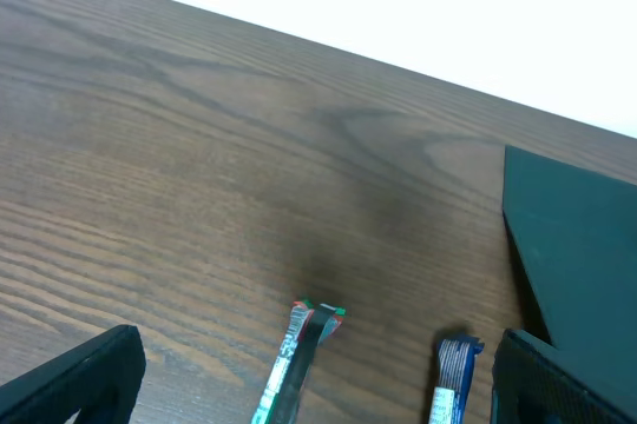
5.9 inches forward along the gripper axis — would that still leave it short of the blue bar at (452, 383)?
No
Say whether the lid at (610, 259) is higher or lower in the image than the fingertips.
Higher
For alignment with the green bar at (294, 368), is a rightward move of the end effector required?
No
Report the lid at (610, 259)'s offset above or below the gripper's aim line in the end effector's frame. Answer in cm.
Down by 11.9 centimeters
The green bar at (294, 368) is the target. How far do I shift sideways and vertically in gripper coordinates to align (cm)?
Left by 1.4 centimeters, down by 13.1 centimeters
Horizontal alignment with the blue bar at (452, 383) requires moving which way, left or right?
Right
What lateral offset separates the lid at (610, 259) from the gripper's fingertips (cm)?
Right by 26.9 centimeters
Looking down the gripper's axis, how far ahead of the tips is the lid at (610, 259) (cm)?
~22.2 centimeters
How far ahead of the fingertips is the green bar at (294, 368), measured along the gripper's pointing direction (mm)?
~110 millimeters
